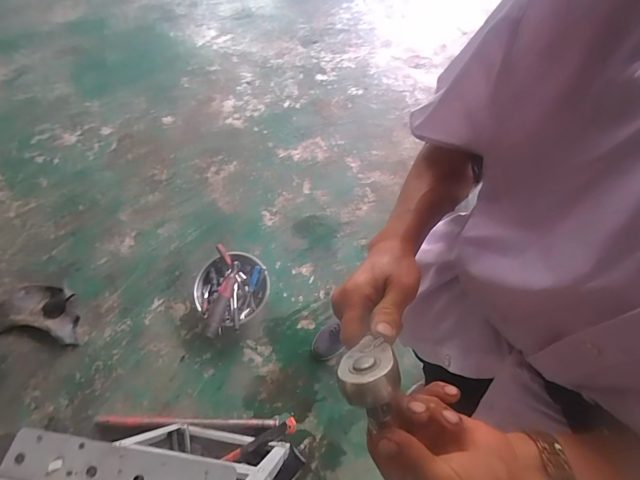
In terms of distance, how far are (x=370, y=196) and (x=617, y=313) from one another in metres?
1.33

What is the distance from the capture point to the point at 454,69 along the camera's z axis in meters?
0.39

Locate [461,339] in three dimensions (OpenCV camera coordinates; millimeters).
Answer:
(173, 121, 428)

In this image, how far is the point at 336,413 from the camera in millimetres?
1190

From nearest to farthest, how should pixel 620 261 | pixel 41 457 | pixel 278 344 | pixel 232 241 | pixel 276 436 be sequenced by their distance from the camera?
pixel 620 261 < pixel 41 457 < pixel 276 436 < pixel 278 344 < pixel 232 241

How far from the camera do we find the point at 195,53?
1.81 m

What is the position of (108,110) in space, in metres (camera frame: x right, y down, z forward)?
(-0.996, -0.611, 1.655)

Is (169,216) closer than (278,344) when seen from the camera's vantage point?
No

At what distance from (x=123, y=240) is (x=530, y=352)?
1483 millimetres

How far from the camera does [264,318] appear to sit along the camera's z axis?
1.28 m

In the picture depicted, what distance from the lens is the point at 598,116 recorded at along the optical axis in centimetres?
21.7

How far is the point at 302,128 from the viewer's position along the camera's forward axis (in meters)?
1.68

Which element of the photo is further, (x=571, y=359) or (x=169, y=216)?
(x=169, y=216)

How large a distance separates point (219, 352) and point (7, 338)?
0.74 m

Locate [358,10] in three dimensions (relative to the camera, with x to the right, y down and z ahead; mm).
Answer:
(227, -1348, 2056)

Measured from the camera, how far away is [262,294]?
1292mm

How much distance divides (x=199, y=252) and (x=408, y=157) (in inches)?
39.10

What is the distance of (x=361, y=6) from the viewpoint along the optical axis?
205.6cm

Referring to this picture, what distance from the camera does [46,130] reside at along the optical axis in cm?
155.1

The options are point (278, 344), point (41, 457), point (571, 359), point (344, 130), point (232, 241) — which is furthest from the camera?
point (344, 130)

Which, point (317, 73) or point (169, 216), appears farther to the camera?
point (317, 73)

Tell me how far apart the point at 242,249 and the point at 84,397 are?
72.7 cm

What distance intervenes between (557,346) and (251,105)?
1.70m
